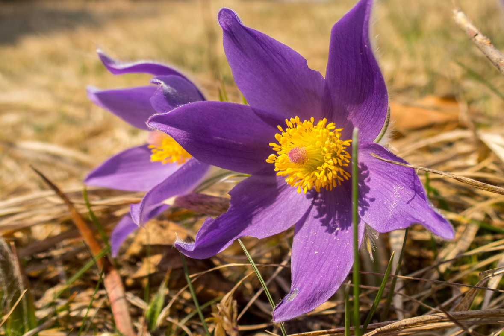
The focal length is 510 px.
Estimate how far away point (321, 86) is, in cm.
13.5
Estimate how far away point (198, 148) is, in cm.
13.6
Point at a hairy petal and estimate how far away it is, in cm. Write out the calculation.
Position in the image: (320, 252)
Opposite edges: (292, 318), (346, 181)
Size in pixels = sqrt((346 - 292)^2 + (318 - 181)^2) = 147 px
True size ≈ 3.7 cm
Distance = focal length * true size / size in pixels = 510 * 3.7 / 147 = 12.8 cm
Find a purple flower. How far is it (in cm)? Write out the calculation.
Position in the image: (152, 156)
Opposite edges: (114, 255), (149, 62)
Size in pixels = sqrt((149 - 114)^2 + (255 - 62)^2) = 196 px
True size ≈ 6.0 cm
Distance = focal length * true size / size in pixels = 510 * 6.0 / 196 = 15.6 cm
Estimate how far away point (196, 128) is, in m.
0.135
